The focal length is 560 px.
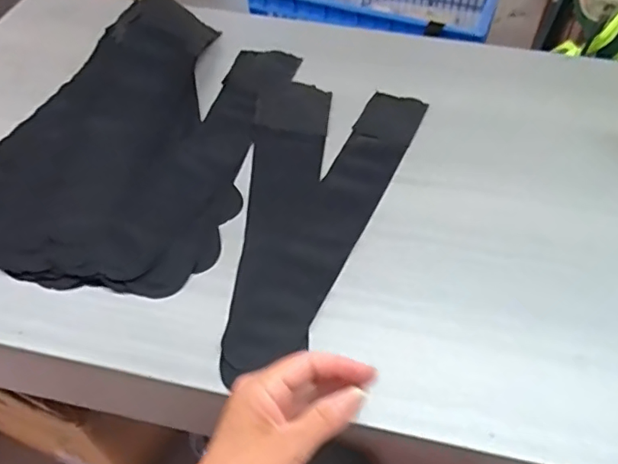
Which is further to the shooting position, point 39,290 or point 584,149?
point 584,149

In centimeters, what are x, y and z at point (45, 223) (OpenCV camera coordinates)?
(-26.0, -0.8, 54.9)

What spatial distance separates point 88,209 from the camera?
0.555 metres

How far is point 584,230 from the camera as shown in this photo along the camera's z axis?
0.580 metres

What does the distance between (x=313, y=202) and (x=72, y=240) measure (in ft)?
0.823

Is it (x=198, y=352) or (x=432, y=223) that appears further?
(x=432, y=223)

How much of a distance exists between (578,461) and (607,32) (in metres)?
0.671

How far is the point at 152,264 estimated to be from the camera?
545mm

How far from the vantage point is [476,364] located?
498 mm

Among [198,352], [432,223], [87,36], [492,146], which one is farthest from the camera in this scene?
[87,36]

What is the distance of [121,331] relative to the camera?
1.679 ft

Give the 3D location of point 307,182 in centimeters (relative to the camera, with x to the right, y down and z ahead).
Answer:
(-0.2, -5.6, 63.3)

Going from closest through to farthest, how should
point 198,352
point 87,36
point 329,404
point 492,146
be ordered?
point 329,404
point 198,352
point 492,146
point 87,36

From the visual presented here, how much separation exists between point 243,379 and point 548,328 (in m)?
0.305

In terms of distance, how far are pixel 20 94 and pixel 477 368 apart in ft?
2.023

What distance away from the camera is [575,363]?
1.630 feet

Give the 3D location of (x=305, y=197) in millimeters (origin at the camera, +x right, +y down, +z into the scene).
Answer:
(-4, -39, 620)

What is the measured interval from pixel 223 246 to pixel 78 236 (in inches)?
5.59

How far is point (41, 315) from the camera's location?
1.703ft

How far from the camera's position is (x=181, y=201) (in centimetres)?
58.9

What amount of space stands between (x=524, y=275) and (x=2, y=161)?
582 millimetres

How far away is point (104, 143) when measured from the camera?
0.602 metres

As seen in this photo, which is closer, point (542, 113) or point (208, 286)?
point (208, 286)
